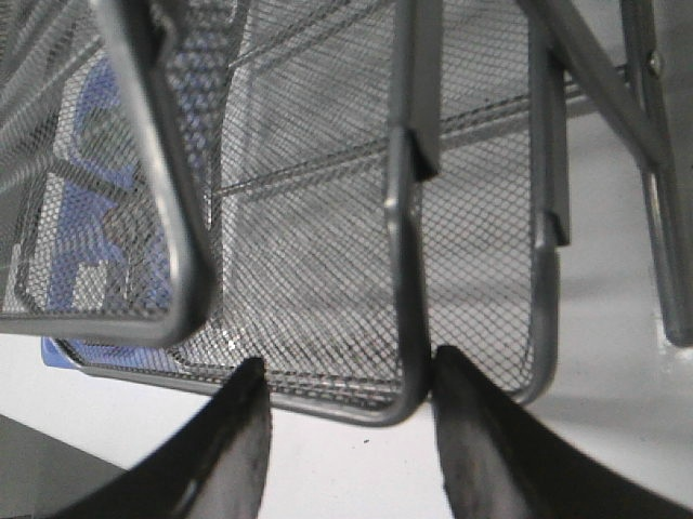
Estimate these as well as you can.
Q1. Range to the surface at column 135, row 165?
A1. ~133 millimetres

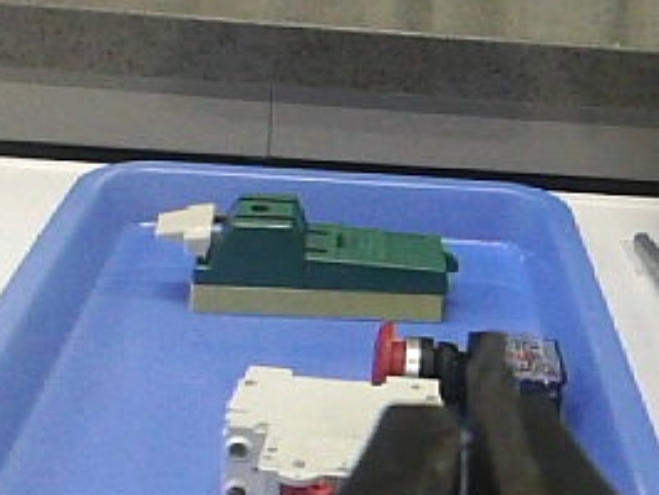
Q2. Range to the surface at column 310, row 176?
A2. ~676 millimetres

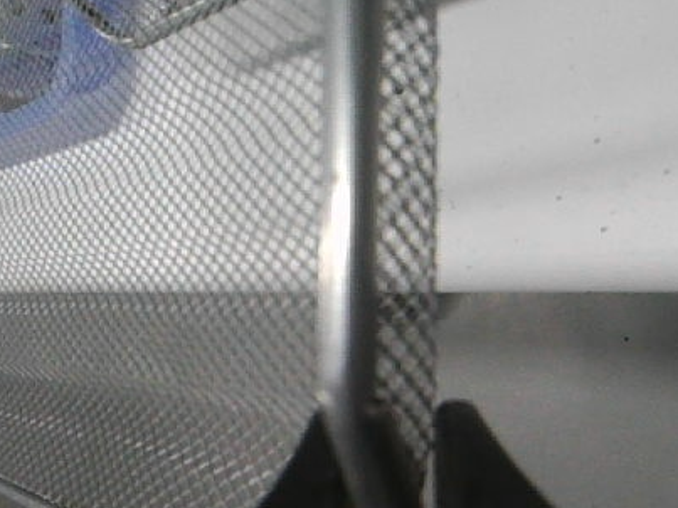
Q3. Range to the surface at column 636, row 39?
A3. ~204 millimetres

